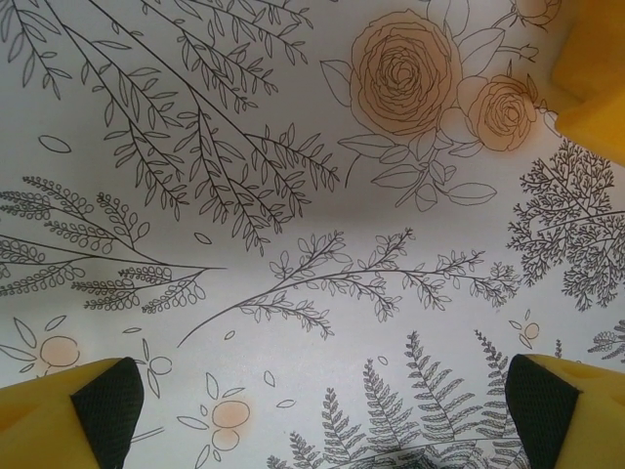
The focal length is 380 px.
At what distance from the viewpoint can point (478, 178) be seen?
0.456 feet

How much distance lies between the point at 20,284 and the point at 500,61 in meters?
0.170

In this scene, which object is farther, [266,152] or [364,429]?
[364,429]

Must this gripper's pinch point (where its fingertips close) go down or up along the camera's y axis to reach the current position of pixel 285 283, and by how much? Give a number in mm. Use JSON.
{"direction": "up", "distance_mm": 18}

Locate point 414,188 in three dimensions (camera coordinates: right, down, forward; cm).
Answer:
(3.5, -1.6, 13.3)

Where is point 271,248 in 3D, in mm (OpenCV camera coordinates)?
(-14, 4, 125)

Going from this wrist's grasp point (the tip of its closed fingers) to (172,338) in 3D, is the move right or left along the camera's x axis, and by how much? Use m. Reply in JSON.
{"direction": "left", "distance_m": 0.048}

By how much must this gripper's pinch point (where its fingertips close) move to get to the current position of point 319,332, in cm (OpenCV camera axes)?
(0.0, 0.0, 4.1)

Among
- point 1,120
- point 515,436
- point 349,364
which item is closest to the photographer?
point 1,120

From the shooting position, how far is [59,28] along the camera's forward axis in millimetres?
99

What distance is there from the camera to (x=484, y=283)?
0.149m

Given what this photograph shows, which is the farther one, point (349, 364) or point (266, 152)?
point (349, 364)

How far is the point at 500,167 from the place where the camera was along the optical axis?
0.462 feet

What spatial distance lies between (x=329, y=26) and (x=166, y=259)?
0.287 ft

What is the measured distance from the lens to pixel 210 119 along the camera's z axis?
11.3 centimetres

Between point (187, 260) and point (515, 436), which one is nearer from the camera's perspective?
point (187, 260)

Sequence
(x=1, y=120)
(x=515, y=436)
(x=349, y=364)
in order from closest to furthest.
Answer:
(x=1, y=120) < (x=349, y=364) < (x=515, y=436)

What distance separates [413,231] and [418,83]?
50 millimetres

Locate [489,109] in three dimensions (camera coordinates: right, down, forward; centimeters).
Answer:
(6.2, -4.5, 13.5)

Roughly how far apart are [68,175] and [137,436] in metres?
0.087

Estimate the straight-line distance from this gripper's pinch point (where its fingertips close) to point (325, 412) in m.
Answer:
0.058

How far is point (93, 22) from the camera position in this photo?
0.331 feet

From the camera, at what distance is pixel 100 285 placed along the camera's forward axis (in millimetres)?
114

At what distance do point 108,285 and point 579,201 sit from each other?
0.176 meters

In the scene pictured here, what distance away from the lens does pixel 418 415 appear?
15.3cm

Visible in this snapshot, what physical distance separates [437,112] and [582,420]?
0.098m

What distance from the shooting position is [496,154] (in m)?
0.139
